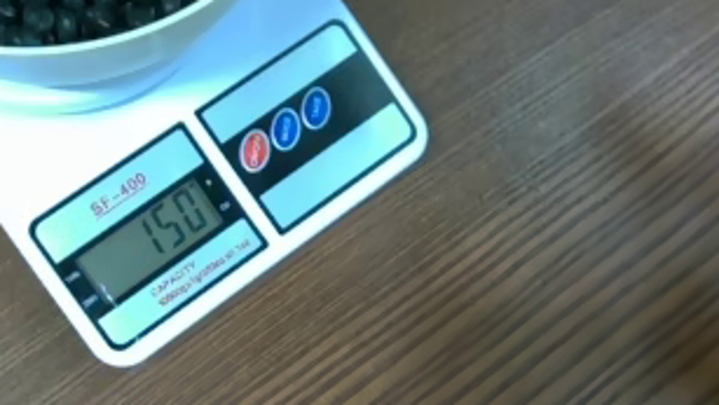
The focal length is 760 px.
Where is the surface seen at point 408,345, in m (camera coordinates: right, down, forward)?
(0.018, 0.055, 0.296)

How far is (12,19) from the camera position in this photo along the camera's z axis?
9.00 inches

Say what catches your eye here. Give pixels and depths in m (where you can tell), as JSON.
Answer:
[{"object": "scale", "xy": [322, 162], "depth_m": 0.286}, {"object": "bowl", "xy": [24, 45]}]

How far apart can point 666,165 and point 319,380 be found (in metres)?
0.172

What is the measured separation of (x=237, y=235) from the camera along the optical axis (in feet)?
0.895

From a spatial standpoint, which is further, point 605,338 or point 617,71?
point 617,71

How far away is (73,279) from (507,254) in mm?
169

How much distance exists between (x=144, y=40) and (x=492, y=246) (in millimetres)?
168

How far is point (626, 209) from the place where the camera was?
0.331m

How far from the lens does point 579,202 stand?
0.327m

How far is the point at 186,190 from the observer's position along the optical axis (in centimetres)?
27.0

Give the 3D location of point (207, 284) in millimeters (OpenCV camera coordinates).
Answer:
(-55, 29, 267)

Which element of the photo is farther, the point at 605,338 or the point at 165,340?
the point at 605,338

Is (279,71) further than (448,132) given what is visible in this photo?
No

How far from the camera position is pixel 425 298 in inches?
11.90

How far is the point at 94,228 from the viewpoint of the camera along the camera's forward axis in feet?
0.845

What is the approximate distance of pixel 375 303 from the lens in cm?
29.7

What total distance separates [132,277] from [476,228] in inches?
5.42
